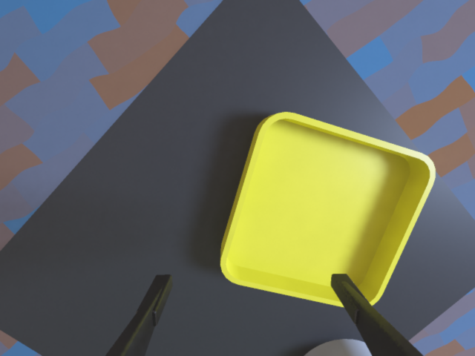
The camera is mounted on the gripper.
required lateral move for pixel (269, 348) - Right
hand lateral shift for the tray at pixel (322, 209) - Right 6.9 cm
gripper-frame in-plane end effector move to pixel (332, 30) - Right 6.7 cm, up 16.1 cm
